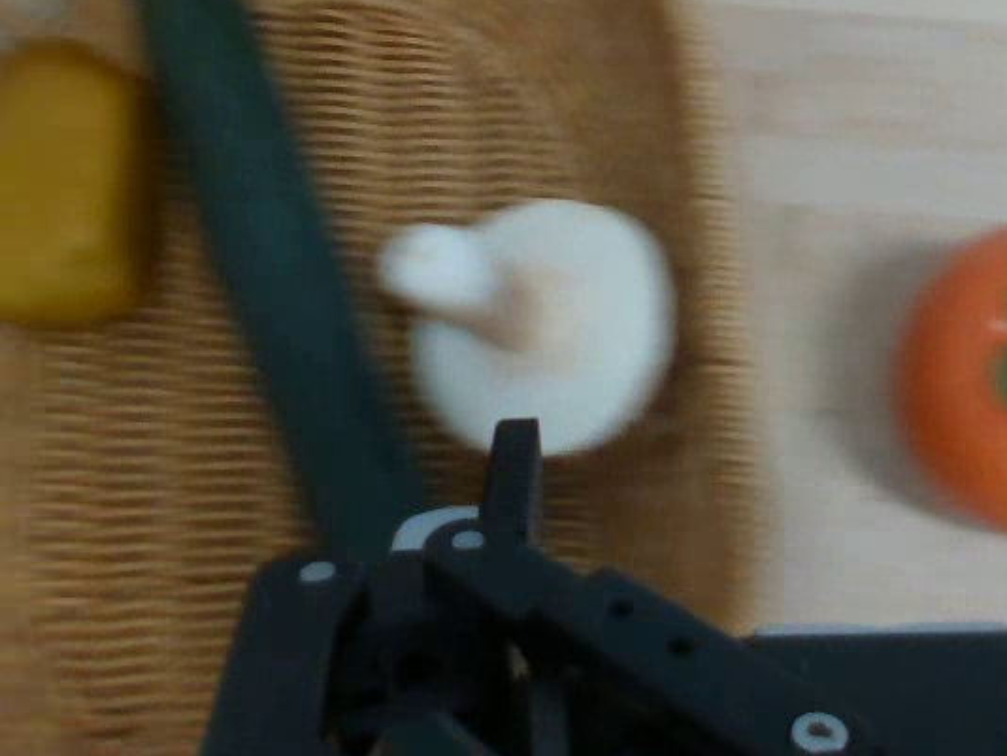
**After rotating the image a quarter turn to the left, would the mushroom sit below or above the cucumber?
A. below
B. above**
B.

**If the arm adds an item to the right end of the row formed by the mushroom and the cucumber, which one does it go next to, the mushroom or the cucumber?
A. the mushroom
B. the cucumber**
A.

